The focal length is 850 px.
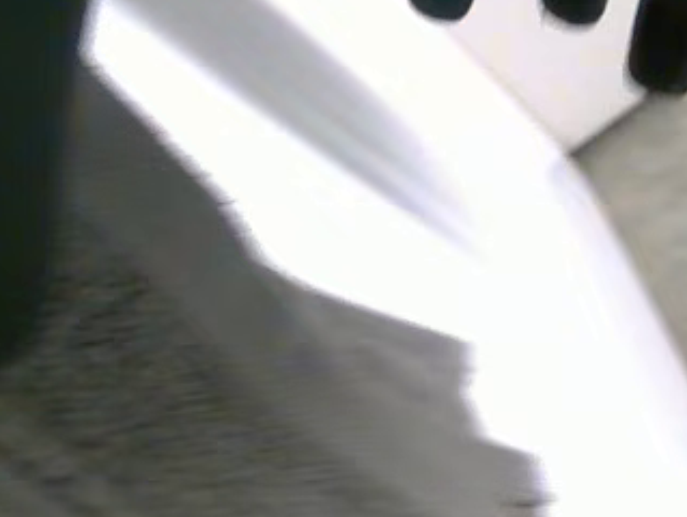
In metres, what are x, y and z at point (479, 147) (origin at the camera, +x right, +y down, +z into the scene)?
(0.093, -0.075, 0.579)

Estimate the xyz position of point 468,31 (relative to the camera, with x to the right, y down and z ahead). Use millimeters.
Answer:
(106, -190, 714)

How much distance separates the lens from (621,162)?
2.678 feet

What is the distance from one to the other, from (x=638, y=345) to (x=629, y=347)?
0.032 metres

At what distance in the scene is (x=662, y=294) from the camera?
28.33 inches

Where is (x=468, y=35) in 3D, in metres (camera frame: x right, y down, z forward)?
(0.106, -0.187, 0.716)

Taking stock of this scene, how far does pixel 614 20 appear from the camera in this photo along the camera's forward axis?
29.05 inches

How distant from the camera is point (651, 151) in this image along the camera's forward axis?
79.6 centimetres

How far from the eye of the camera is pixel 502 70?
0.748 metres

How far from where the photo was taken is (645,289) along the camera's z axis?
2.402 feet

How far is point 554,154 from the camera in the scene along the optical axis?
785mm

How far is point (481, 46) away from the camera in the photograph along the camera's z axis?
727mm

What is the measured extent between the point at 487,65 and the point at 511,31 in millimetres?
36

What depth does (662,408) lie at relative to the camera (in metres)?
0.549
